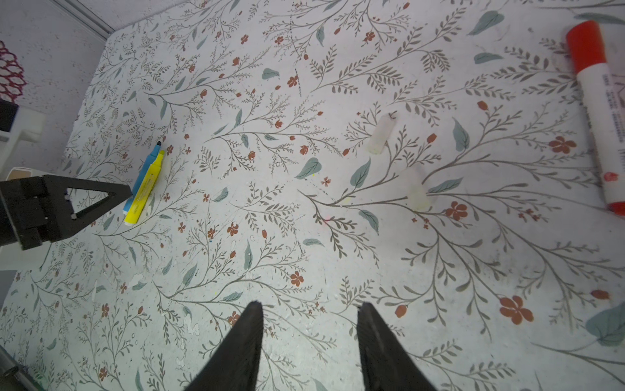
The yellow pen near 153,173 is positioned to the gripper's left.
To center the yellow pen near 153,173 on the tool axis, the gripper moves 252 mm left and 49 mm down.
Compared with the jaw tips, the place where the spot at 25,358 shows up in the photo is lower.
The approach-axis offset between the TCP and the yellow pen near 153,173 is 270 mm.
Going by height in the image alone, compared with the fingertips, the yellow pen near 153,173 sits higher.
